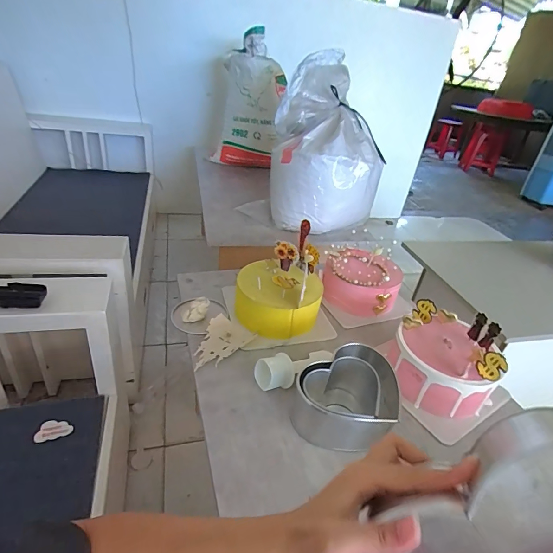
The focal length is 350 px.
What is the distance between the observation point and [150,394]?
1080mm

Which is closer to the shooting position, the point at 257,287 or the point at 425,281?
the point at 257,287

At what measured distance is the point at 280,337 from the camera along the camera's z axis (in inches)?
27.52

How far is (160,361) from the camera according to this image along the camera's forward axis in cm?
126.6

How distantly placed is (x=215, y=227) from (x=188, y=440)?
0.66 metres

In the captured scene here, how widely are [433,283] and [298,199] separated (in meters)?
0.60

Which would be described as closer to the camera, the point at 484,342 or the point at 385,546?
the point at 385,546

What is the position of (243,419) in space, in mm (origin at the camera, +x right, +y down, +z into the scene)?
(-53, 227, 563)

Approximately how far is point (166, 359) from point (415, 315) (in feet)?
3.03

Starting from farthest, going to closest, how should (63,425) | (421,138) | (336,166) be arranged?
(421,138)
(336,166)
(63,425)

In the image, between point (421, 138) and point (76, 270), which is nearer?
point (76, 270)

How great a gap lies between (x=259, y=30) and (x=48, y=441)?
164.6 centimetres

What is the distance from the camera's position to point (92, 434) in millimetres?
698

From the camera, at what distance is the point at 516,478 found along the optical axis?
25.5 centimetres

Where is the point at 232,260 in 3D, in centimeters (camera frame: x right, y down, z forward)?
(-13.7, -5.1, 108.9)

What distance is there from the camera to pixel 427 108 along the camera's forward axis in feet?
7.94

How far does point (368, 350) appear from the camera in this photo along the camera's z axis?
23.22 inches

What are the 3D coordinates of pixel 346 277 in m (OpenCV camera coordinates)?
(0.152, 0.002, 0.766)

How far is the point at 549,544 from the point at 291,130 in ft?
3.48

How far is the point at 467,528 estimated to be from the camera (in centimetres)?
26.7

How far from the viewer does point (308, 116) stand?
1.09m

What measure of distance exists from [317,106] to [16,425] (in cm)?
111.8

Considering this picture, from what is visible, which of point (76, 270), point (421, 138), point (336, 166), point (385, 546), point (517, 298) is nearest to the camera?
point (385, 546)
